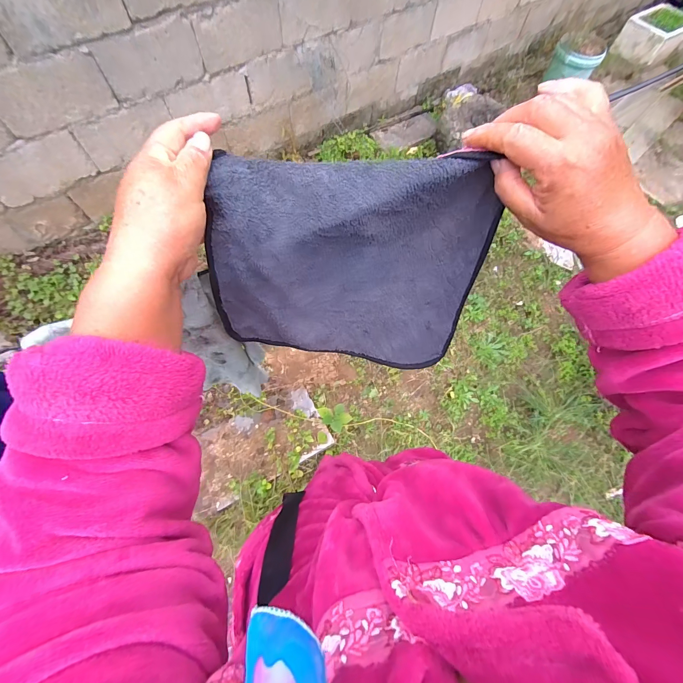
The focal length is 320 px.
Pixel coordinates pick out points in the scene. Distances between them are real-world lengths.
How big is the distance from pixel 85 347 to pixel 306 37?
2.004 metres

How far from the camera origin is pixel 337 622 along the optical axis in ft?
0.586

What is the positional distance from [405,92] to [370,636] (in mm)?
2771

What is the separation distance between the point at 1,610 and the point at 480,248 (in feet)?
1.458

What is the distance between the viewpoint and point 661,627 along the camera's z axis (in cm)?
14.8

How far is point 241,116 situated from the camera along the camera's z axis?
1.645 meters

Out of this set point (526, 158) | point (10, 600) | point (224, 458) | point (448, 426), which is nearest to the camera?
point (10, 600)

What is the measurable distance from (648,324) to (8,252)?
7.477ft

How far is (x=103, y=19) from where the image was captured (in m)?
1.119

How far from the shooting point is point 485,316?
161.9 cm

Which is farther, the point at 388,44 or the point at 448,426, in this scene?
the point at 388,44

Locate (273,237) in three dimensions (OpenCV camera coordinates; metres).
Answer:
(-0.060, -0.091, 0.279)

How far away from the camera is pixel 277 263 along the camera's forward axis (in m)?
0.296

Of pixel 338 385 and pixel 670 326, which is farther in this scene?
pixel 338 385

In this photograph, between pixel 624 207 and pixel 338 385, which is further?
pixel 338 385

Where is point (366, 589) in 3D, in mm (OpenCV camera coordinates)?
(16, 154, 198)

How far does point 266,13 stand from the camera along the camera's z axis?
1390mm

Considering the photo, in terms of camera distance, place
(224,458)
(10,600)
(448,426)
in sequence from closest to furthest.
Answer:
1. (10,600)
2. (224,458)
3. (448,426)

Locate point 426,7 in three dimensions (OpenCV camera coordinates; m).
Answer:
(0.490, -1.924, 1.833)

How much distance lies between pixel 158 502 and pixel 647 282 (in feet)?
1.282

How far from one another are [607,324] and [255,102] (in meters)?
1.948

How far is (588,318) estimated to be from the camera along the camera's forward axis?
11.24 inches

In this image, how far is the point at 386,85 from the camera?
204.4 cm
